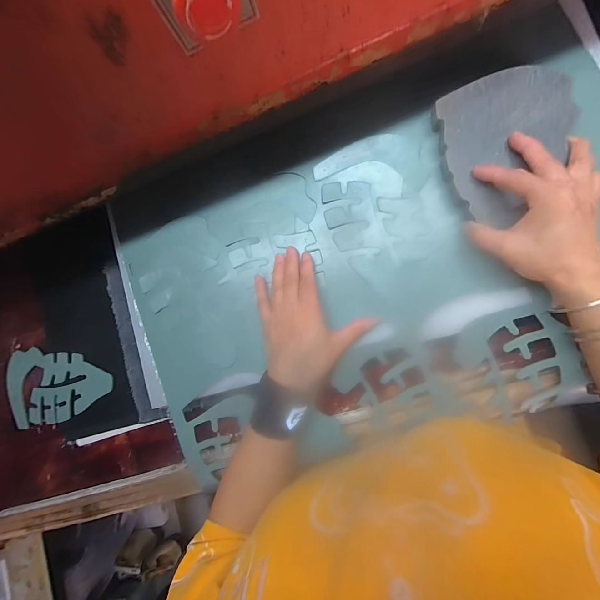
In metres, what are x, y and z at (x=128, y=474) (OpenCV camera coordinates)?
(-0.242, 0.245, 0.418)

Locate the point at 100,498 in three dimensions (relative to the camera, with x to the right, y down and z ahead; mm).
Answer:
(-272, 270, 405)

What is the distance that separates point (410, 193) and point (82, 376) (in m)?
0.50

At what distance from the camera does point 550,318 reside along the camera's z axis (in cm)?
30.0

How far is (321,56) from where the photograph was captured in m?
0.26

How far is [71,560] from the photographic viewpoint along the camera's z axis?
801 millimetres

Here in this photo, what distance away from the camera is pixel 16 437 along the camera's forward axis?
1.455 ft

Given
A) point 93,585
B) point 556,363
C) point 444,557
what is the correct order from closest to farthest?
point 444,557 → point 556,363 → point 93,585

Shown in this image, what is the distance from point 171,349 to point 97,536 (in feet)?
2.89

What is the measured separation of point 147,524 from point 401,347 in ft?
3.99

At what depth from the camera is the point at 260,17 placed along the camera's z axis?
20.9 cm

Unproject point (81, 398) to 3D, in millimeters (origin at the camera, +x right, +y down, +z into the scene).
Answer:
(-314, 141, 424)

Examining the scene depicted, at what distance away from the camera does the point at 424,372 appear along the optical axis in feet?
1.05

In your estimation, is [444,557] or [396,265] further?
[396,265]

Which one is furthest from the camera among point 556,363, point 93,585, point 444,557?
point 93,585

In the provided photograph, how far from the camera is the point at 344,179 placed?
13.25 inches

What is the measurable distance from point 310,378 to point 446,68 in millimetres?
354

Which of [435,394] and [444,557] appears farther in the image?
[435,394]

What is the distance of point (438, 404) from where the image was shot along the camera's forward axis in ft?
1.04

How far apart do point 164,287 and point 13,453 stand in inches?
14.48

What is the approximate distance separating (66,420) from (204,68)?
48.9 centimetres

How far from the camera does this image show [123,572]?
0.98 metres

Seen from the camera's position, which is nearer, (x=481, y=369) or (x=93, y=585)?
(x=481, y=369)
